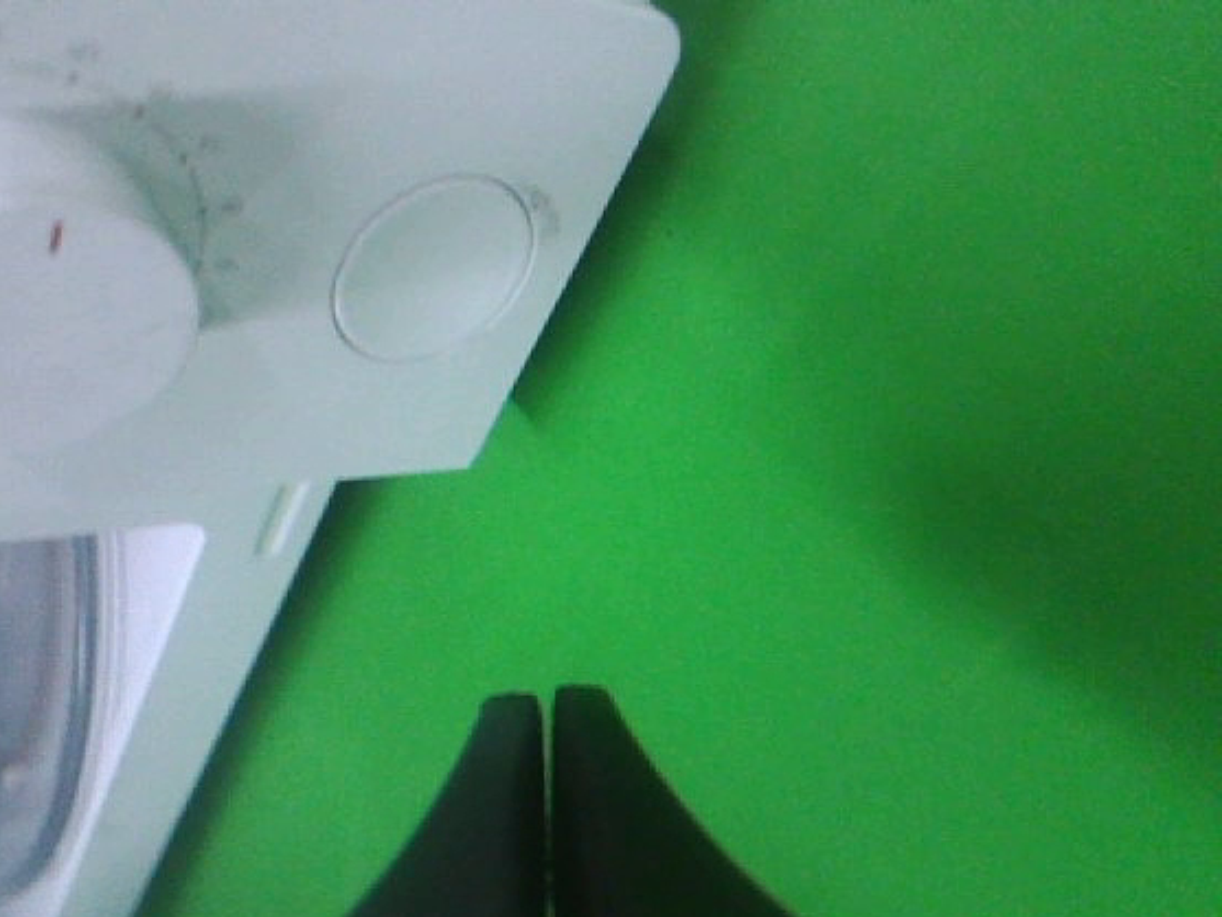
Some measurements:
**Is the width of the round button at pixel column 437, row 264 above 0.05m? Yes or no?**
No.

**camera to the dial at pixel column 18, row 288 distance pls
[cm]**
Approximately 11.9cm.

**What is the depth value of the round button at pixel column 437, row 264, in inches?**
Approximately 6.6in.

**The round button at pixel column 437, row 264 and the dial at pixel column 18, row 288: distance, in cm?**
Approximately 6.5cm.

